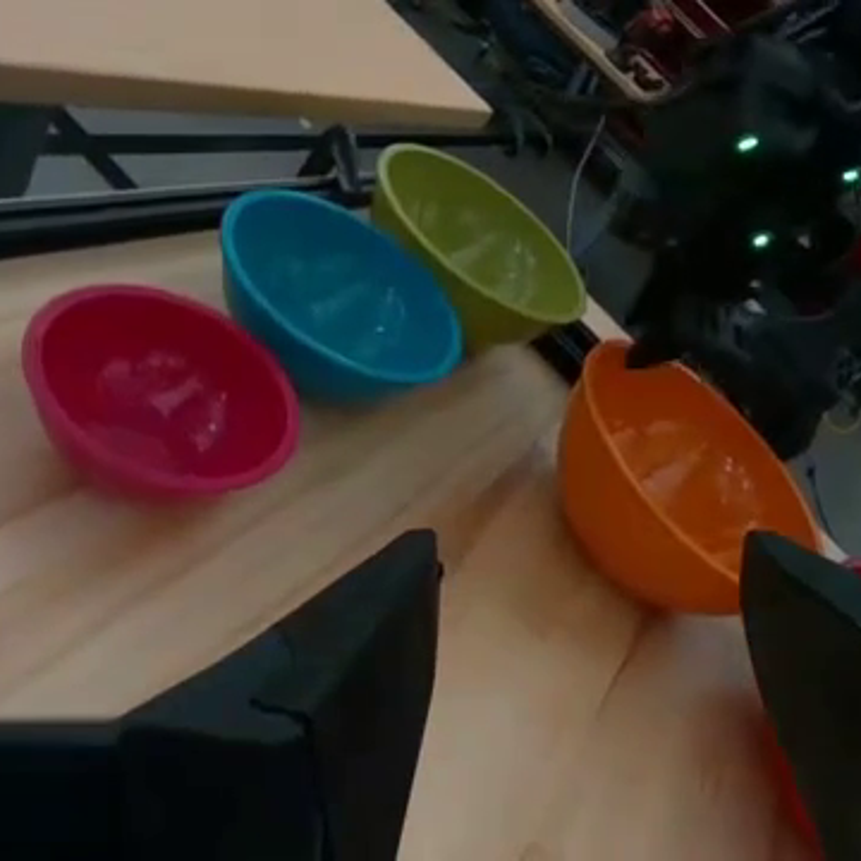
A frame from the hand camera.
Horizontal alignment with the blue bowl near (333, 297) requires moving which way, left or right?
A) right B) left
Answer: B
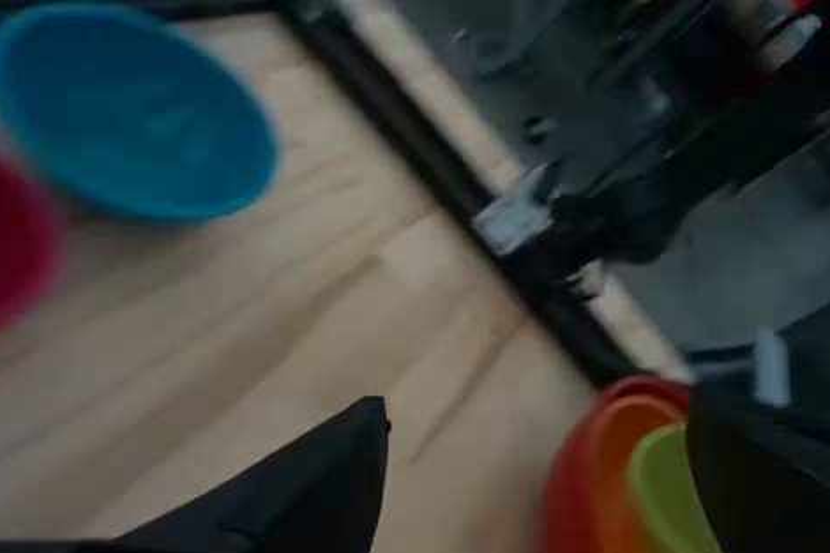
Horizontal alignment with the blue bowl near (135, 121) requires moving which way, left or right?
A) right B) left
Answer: B
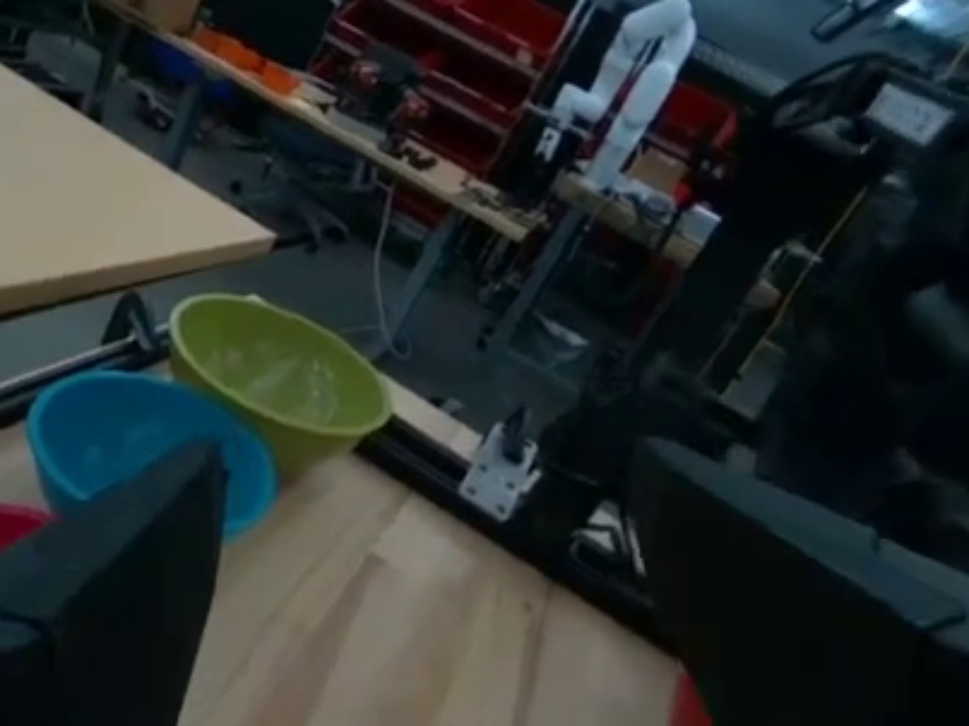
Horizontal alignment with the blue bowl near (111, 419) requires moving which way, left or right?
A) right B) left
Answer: B
